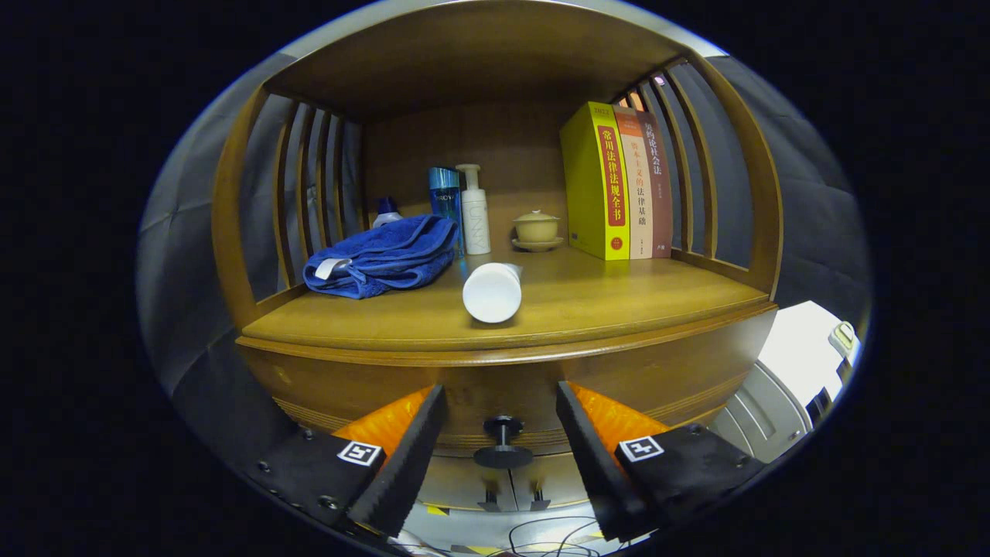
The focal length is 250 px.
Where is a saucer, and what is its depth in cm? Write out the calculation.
Location: (537, 246)
Opposite edges: (514, 245), (560, 244)
Apparent size = √((560 − 514)² + (245 − 244)²) = 46 px
Physical size ≈ 7.5 cm
Distance from the camera = focal length × physical size ÷ apparent size = 250 × 7.5 ÷ 46 = 40.8 cm
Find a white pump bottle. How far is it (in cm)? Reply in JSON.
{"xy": [472, 196], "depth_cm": 40.4}
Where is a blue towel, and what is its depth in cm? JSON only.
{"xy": [400, 252], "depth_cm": 24.4}
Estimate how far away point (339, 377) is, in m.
0.14
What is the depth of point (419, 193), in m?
0.44
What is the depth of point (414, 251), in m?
0.25
